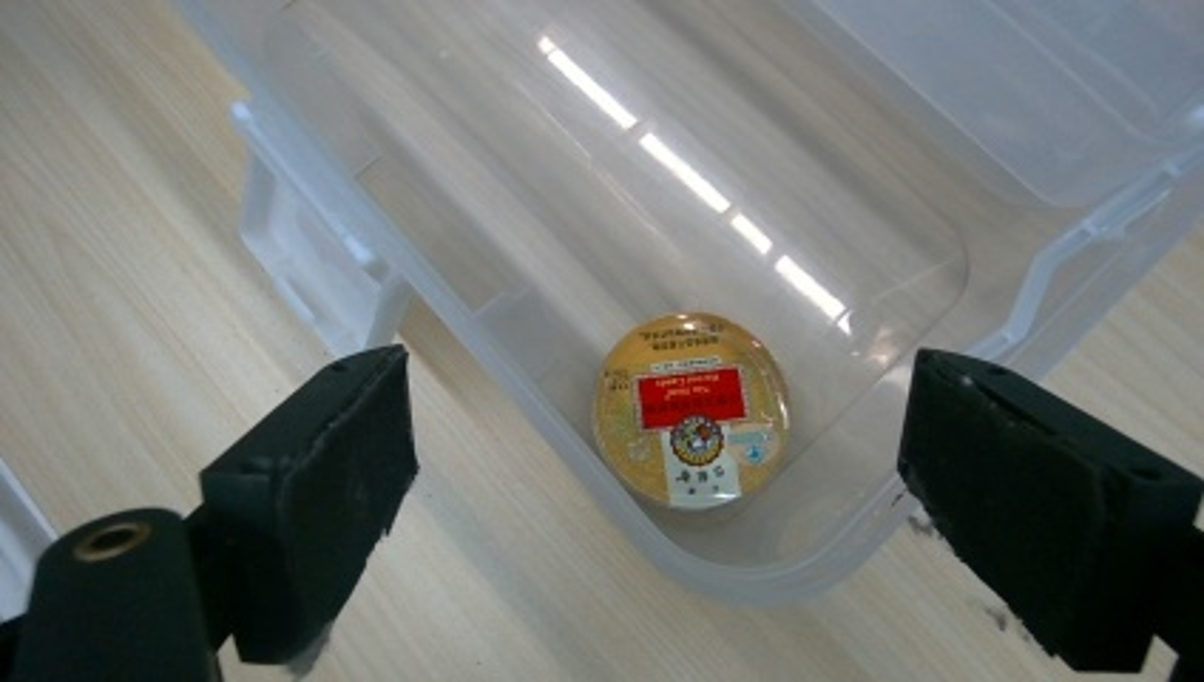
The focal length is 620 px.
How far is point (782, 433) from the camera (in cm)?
21.2
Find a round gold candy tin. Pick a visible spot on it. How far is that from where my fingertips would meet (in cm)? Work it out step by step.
Where the fingertips would meet: at (649, 376), depth ≈ 11.2 cm
Round gold candy tin: at (691, 416), depth ≈ 21.4 cm
Forward = object depth − fingertip depth = 21.4 − 11.2 = 10.2 cm
Right of the fingertips ≈ 2.2 cm
Down from the fingertips ≈ 2.0 cm
Total distance = √(forward² + right² + down²) = √(10.2² + 2.2² + 2.0²) = 10.6 cm
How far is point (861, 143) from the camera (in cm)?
26.9
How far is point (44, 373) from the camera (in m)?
0.248
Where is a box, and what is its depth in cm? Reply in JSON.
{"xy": [884, 177], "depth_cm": 26.5}
